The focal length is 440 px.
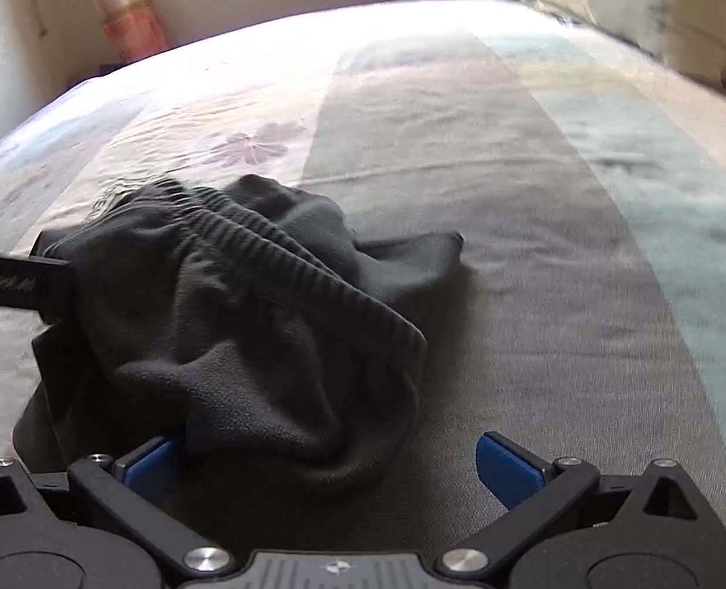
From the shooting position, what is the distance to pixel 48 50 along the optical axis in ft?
5.562

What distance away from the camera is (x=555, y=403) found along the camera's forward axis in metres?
0.184

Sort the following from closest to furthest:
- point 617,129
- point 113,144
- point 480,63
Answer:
1. point 617,129
2. point 113,144
3. point 480,63

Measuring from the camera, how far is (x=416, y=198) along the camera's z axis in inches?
12.36

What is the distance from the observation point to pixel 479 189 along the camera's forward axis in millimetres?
320

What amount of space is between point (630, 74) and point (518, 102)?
0.402 m

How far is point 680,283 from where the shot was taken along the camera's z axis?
0.236 m

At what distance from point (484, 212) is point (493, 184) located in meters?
0.044

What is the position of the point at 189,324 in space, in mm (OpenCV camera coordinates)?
(-57, 9, 136)

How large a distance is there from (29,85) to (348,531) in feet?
8.515

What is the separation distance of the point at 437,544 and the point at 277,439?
7.6 cm

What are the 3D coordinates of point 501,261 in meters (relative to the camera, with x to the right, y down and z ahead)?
(0.084, -0.021, 0.257)

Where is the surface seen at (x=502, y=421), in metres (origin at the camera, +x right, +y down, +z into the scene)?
(0.062, 0.055, 0.181)

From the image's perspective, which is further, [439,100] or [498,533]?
[439,100]

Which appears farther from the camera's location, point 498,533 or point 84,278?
point 84,278

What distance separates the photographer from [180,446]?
11.9cm

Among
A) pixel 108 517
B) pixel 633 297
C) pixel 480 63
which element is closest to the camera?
pixel 108 517

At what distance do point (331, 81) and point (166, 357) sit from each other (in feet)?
1.765

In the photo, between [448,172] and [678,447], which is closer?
[678,447]

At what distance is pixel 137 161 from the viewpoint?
432 mm

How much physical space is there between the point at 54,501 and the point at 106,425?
8.4 centimetres

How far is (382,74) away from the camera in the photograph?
1.882ft

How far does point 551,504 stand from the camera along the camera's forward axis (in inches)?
2.76
